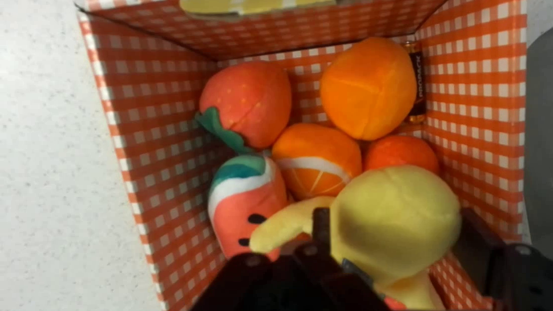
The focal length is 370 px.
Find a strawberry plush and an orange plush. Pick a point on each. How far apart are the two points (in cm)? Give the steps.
Strawberry plush: at (253, 102), depth: about 19.5 cm
Orange plush: at (368, 87), depth: about 19.6 cm
Difference across the image: about 6.2 cm
Depth difference = 19.6 - 19.5 = 0.1 cm
Total distance = sqrt(difference across the image^2 + depth difference^2) = sqrt(6.2^2 + 0.1^2) = 6.2 cm
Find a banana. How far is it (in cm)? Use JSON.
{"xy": [283, 224], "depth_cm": 19.2}
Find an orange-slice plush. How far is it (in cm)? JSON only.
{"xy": [318, 155], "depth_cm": 20.7}
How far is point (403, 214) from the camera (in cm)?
14.6
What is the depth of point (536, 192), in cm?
26.7
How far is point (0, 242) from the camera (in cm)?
29.3
